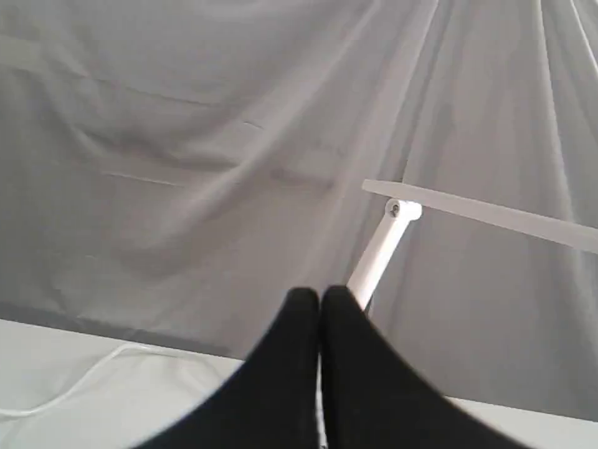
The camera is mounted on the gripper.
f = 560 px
Compute the depth of the lamp at pixel (395, 230) in camera coordinates. Reply in plain English.
0.52 m from the camera.
Compute the depth of the point at (334, 357) in camera coordinates. Reply in plain English.
0.09 m from the camera.
Compute the depth of the point at (164, 287) in camera coordinates. Reply in plain English.
1.58 m from the camera.
Compute the depth of the point at (446, 29) in camera coordinates. Reply in plain English.
1.40 m from the camera.
Compute the depth of the point at (324, 67) in camera coordinates. Reply in plain English.
1.44 m from the camera.
